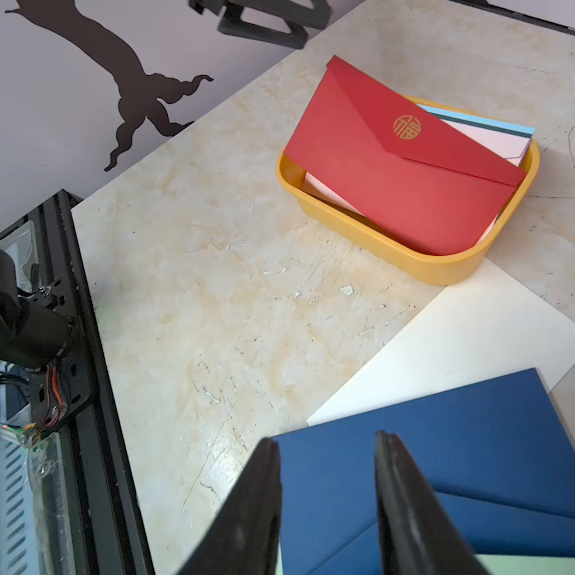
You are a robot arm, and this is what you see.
> A curtain is raised over the photo from its bottom edge. Which of the navy envelope at x=485, y=437 or the gold emblem gets covered first?
The navy envelope
> Does moving the gold emblem to the image centre require decreasing its x-coordinate?
Yes
> Suppose the gold emblem gets flicked horizontally so it leaves the picture as soon as possible. Does it go left or right?
Right
